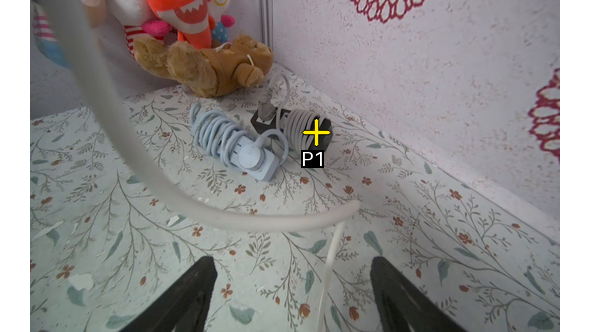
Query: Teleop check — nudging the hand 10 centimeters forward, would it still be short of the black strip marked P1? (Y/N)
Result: Y
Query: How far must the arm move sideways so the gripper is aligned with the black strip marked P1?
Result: 3.7 centimeters to the right
